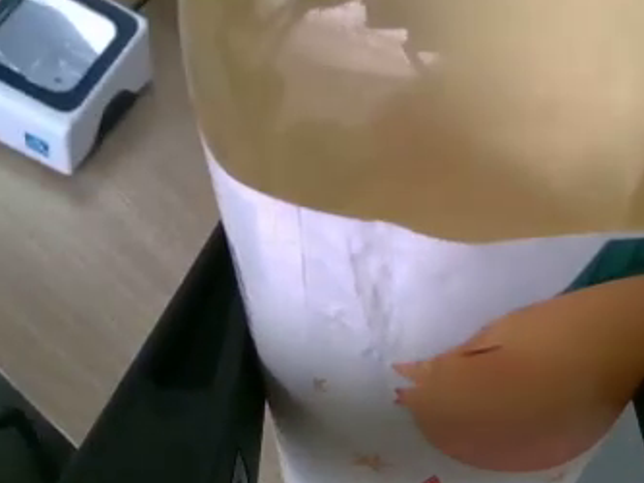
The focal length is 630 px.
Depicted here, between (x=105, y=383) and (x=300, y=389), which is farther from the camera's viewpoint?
(x=105, y=383)

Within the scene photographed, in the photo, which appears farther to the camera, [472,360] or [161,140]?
[161,140]

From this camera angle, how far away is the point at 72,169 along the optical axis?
17.88 inches

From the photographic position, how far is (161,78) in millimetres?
526

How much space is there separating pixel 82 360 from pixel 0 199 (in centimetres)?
12.9

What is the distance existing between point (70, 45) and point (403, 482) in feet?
1.422

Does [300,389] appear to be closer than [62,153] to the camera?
Yes

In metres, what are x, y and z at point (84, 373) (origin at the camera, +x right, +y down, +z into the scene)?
(-0.153, 0.085, 0.426)

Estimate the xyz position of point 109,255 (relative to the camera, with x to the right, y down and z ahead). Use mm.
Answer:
(-148, 9, 460)

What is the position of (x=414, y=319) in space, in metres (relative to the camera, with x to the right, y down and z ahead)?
(0.010, 0.008, 0.068)

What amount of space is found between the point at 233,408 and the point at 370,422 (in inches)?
0.69

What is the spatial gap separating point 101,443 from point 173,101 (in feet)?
1.564

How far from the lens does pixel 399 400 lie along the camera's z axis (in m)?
0.078

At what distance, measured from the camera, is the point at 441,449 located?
0.276 feet

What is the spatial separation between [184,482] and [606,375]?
0.051 m

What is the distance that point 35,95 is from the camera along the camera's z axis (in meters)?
0.429

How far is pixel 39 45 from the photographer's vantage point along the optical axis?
442 millimetres

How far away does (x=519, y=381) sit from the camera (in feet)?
0.239

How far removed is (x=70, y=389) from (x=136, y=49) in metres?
0.238

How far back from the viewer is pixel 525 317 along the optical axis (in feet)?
0.216

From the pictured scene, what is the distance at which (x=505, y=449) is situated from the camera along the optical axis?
84 millimetres
